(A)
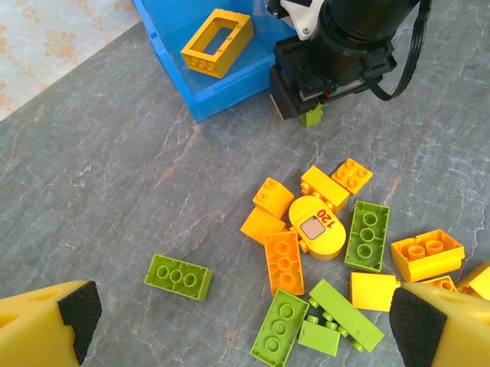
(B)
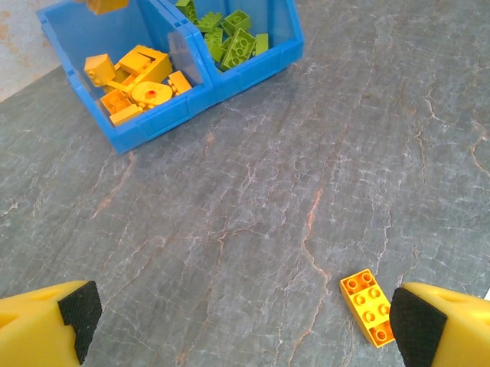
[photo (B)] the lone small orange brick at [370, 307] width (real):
1.4 inches
